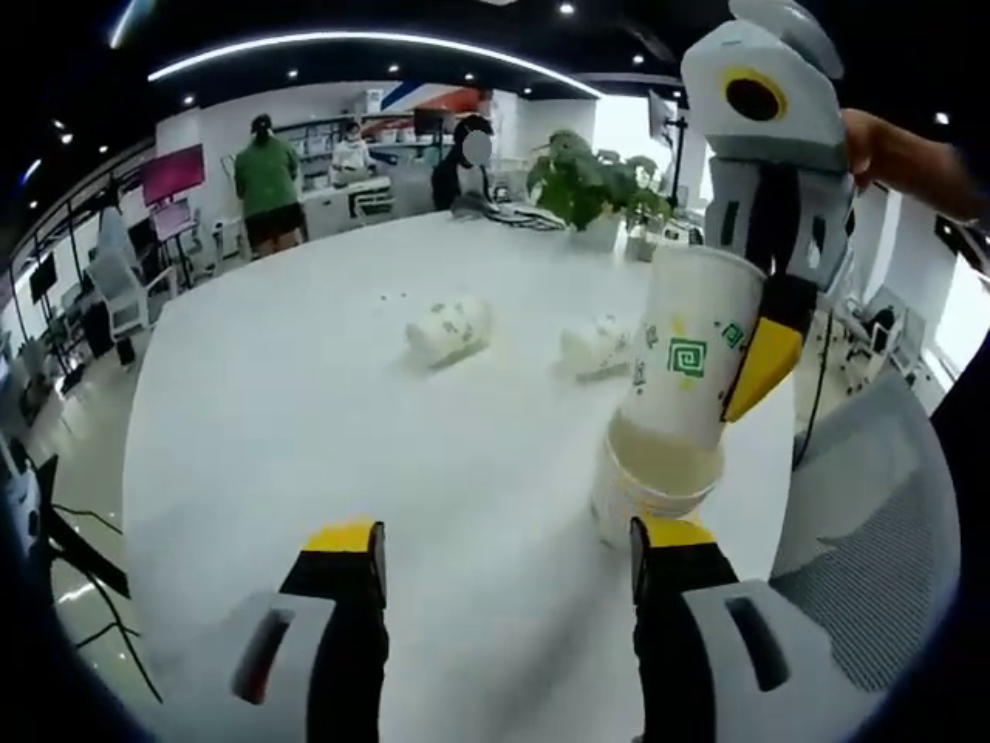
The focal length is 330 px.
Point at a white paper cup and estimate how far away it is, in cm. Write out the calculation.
Position in the image: (455, 328)
Endpoints: (410, 344), (491, 313)
Size in the image = √((491 - 410)² + (344 - 313)²) = 87 px
Physical size ≈ 9.9 cm
Distance = focal length · physical size / size in the image = 330 · 9.9 / 87 = 37.6 cm
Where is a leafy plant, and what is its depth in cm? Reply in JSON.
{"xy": [585, 184], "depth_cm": 66.7}
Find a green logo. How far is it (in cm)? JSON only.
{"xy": [686, 355], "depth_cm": 12.4}
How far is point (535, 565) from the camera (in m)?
0.20
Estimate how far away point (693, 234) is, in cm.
71.7
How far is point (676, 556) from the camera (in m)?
0.07
